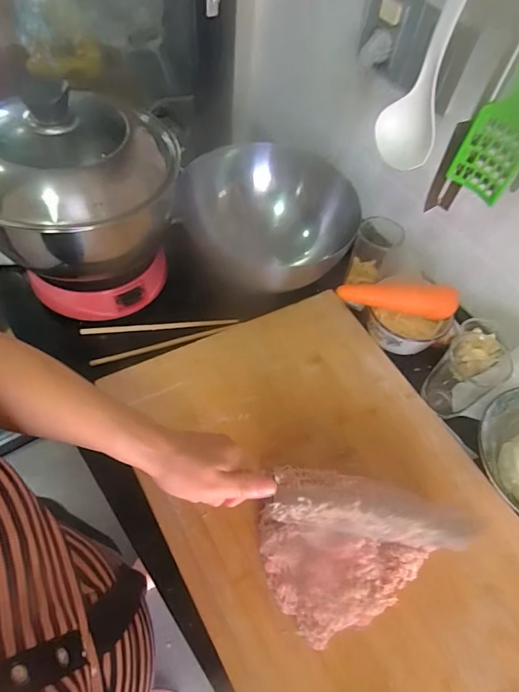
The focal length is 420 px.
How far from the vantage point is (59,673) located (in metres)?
0.21

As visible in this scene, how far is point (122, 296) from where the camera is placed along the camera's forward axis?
2.062ft

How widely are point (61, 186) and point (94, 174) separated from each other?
3.9 centimetres

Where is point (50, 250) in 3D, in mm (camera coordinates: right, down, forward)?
(-236, -103, 495)

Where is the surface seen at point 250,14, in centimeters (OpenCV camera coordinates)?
(-1.4, -57.4, 83.4)

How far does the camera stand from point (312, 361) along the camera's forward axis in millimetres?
609

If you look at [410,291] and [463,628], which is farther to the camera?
[410,291]

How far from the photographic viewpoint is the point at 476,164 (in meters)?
0.49

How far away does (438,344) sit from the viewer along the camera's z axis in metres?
0.63

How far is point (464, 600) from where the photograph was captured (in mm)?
429

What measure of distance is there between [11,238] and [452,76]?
1.820 feet

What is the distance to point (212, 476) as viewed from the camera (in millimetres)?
329

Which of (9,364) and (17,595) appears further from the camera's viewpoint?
(9,364)

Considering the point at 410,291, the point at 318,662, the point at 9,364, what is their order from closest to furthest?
the point at 9,364, the point at 318,662, the point at 410,291

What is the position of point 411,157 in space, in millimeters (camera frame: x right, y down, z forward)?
(180, -217, 529)

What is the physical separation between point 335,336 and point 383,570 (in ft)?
1.10

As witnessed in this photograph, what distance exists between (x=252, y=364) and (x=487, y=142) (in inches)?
14.45

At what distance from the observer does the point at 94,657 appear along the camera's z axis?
25.0 cm

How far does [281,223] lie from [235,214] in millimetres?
76

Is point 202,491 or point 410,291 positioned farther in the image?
point 410,291

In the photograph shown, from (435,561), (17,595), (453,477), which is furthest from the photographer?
(453,477)

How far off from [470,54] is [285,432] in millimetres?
492

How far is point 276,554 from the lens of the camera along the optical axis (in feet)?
1.41
